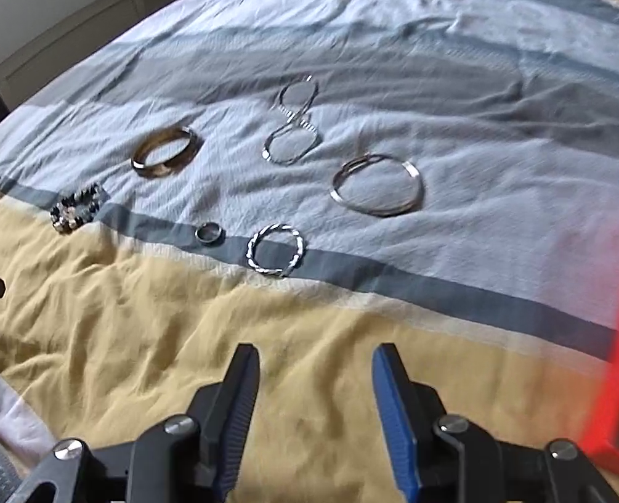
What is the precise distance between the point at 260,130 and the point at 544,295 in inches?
11.39

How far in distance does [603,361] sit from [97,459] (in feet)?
0.816

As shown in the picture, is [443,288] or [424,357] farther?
[443,288]

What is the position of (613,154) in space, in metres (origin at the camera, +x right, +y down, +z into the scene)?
(0.292, -0.094, 0.268)

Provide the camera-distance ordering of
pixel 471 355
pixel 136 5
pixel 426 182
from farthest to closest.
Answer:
pixel 136 5, pixel 426 182, pixel 471 355

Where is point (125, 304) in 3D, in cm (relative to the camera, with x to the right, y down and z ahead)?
(-13.4, 3.8, 25.2)

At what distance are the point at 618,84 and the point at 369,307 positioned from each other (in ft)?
1.595

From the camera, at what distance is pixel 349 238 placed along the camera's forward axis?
0.845ft

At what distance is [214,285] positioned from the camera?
254 mm

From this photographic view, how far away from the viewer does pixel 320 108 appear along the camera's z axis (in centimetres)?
36.9

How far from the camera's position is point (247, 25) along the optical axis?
60.0 cm

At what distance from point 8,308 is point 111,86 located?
430mm

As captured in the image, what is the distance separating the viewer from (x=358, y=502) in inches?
6.01

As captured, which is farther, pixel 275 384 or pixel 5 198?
pixel 5 198

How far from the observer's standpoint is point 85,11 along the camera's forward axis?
112.3 cm

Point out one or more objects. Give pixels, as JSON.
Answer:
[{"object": "twisted silver bracelet", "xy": [277, 248]}, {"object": "large silver bangle", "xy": [377, 185]}, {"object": "chain", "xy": [292, 124]}, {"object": "small ring", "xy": [210, 233]}]

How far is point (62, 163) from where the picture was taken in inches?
15.93

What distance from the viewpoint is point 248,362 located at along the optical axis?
0.107m
